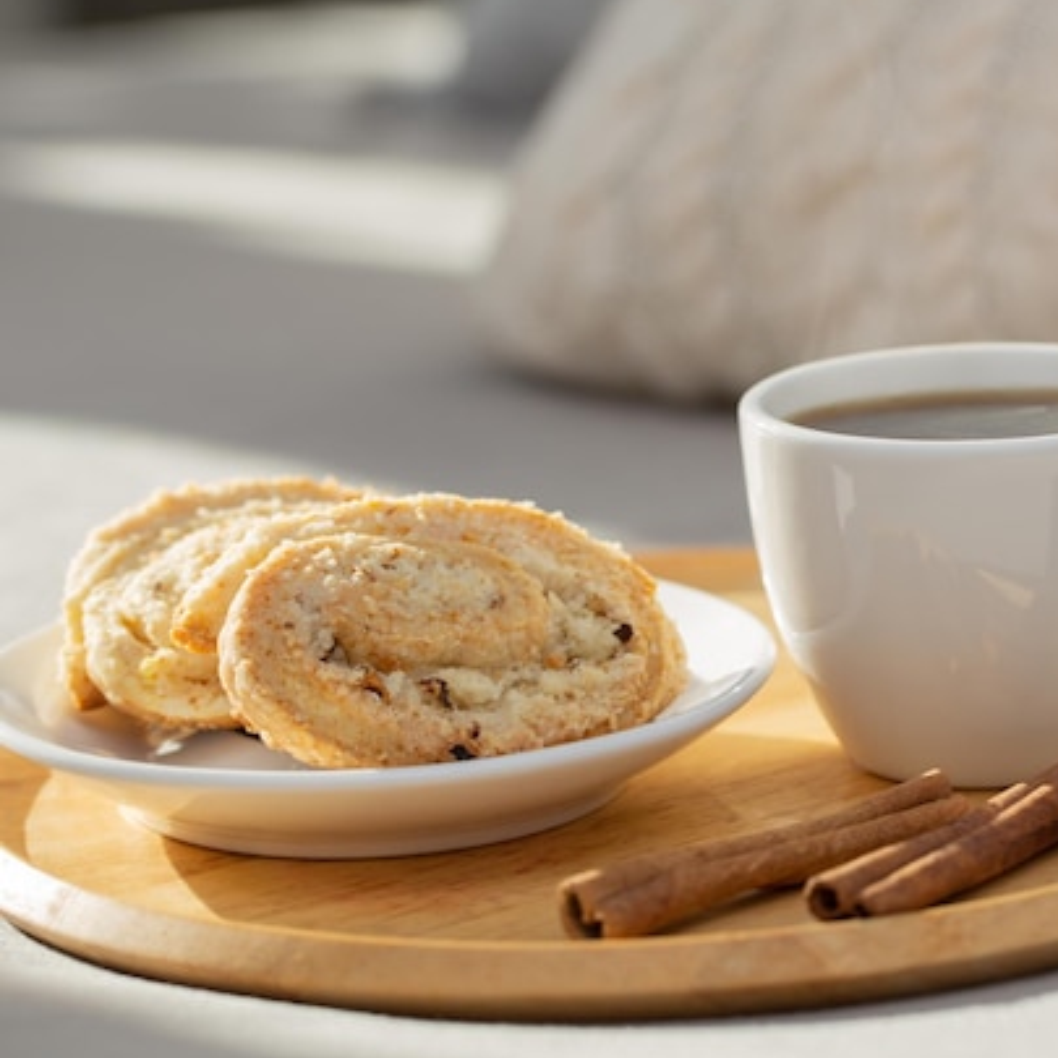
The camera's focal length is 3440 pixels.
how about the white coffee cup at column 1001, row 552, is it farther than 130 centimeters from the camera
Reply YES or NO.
NO.
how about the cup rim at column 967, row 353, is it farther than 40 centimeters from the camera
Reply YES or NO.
YES.
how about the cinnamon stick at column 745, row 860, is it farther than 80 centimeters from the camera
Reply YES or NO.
NO.
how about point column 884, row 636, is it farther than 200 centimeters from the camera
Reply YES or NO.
NO.
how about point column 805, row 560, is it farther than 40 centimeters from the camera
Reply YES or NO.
YES.
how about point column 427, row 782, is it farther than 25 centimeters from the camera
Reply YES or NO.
YES.
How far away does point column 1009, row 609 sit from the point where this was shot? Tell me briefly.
Roughly 61.1 centimeters from the viewpoint.
